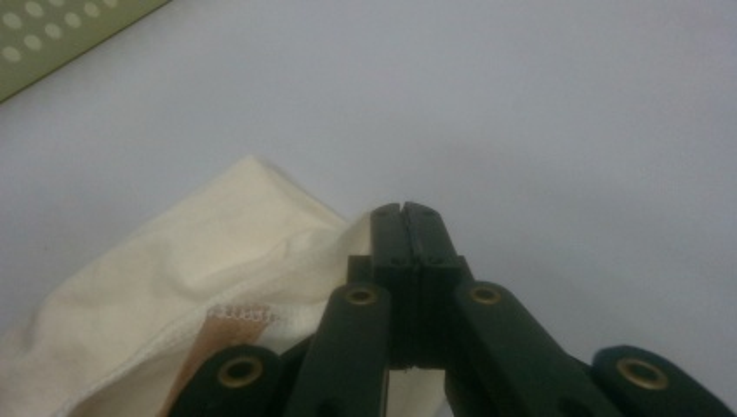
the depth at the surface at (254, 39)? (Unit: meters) Approximately 0.269 meters
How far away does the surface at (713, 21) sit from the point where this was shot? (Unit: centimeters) Approximately 22.3 centimeters
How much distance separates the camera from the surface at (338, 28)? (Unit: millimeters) Approximately 264 millimeters
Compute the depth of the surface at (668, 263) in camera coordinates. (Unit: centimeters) Approximately 14.9 centimeters
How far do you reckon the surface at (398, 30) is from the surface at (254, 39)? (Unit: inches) Approximately 4.0 inches
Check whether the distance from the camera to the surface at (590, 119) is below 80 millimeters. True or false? False
